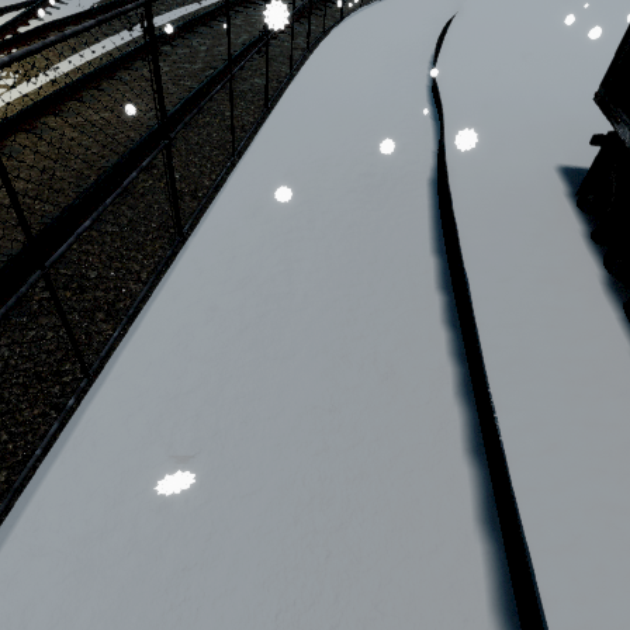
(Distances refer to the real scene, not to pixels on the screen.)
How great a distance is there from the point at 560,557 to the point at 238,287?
321 cm

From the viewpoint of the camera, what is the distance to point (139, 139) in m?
5.93

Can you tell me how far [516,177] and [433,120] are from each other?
3293 millimetres

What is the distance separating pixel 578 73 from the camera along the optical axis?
10.2 m

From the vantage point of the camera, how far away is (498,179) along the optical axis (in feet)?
20.5

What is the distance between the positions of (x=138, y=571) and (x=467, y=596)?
2.02m

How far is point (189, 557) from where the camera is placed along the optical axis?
2480 mm

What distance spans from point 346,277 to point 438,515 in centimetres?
266

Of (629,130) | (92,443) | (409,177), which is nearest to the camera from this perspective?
(92,443)

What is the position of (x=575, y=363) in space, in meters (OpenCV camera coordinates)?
(2.05, 0.41, 3.78)

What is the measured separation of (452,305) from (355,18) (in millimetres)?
12653

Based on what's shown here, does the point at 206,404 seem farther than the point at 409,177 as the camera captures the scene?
No

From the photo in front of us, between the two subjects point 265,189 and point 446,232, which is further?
point 265,189

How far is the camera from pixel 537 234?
527cm

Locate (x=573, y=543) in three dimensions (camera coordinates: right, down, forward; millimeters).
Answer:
(1473, 1324, 2646)

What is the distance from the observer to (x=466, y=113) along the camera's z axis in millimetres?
8093

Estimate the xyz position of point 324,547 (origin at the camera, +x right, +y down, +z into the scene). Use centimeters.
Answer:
(6, 154, 288)

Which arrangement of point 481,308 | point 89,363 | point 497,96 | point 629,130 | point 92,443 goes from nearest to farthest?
point 92,443 < point 89,363 < point 481,308 < point 629,130 < point 497,96

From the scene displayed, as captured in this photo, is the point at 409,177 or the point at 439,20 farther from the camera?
the point at 439,20

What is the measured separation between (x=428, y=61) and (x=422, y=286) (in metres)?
9.14

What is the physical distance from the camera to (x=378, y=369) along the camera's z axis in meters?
4.19

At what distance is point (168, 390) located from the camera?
10.9 ft

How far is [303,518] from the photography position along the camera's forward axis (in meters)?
2.95
